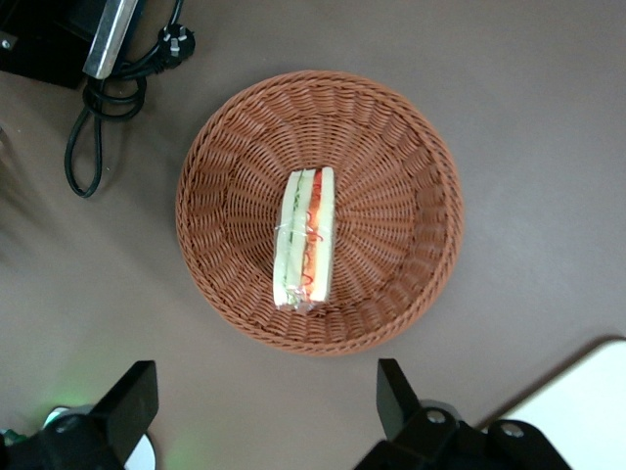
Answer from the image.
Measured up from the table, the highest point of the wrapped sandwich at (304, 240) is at 128 mm.
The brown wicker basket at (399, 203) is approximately 289 mm in width.
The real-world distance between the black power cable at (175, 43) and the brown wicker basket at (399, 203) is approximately 285 mm.
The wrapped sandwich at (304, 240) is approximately 54 mm in width.
